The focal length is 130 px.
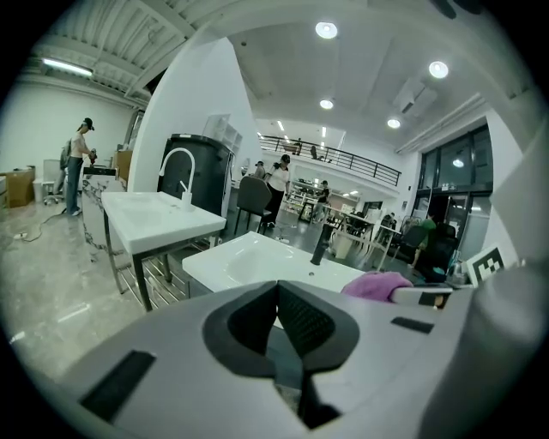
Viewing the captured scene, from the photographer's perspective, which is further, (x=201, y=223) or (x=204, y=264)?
(x=201, y=223)

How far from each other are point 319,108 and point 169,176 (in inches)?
237.06

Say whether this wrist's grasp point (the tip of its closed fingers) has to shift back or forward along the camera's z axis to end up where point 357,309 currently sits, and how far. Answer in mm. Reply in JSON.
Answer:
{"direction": "back", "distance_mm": 61}

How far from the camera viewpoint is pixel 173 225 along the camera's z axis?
1.400 ft

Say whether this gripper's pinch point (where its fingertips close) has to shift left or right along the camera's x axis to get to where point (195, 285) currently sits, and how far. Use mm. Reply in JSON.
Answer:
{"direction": "left", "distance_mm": 213}

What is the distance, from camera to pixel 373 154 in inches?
185.98

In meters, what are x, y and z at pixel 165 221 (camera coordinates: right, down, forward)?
(-0.443, 0.019, 0.432)

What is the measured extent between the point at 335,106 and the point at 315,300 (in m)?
6.374

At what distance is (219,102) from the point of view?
6.112ft

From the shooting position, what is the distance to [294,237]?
7.894ft

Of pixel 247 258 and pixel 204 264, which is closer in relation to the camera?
pixel 204 264

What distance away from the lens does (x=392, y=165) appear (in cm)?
446.4

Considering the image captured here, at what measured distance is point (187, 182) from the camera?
3.107ft

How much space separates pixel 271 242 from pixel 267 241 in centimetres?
2.1

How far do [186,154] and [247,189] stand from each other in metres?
0.729

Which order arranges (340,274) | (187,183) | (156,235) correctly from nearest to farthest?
(156,235) → (340,274) → (187,183)

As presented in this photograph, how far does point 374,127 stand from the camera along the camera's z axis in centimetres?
390.5

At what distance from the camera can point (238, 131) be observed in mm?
2798

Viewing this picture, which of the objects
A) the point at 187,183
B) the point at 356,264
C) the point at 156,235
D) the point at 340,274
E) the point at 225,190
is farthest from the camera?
the point at 356,264

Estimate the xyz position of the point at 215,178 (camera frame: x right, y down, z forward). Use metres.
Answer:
(-0.555, -0.354, 1.110)

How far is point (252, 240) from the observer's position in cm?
57.6

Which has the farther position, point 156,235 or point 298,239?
point 298,239

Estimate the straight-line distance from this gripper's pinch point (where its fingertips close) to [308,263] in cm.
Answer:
43.7

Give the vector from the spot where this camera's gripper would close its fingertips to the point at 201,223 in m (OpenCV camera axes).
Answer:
(-0.341, -0.025, 0.422)

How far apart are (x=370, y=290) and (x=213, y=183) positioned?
4.113ft

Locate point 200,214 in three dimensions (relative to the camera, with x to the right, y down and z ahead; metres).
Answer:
(-0.402, -0.012, 0.633)

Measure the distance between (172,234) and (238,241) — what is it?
0.253 m
